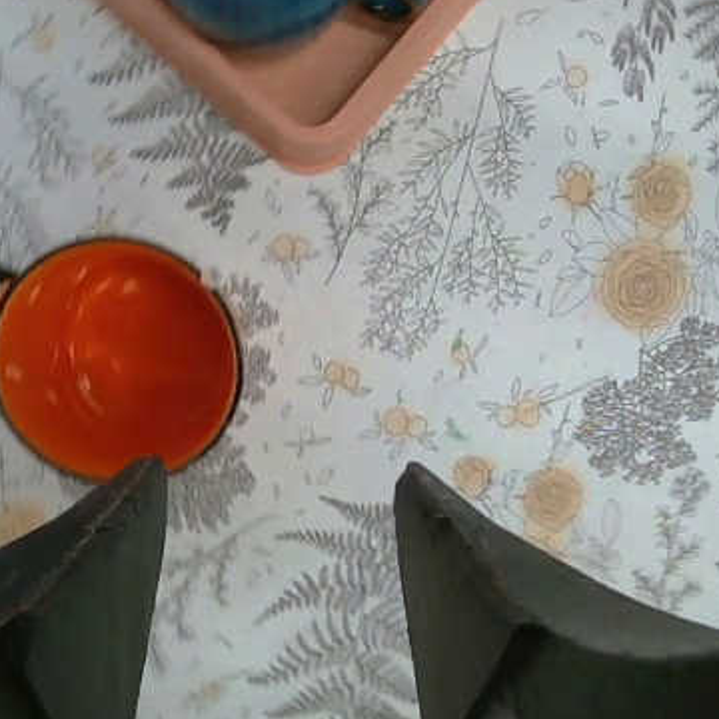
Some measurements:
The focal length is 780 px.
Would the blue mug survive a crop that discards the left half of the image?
no

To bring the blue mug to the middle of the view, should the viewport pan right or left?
left

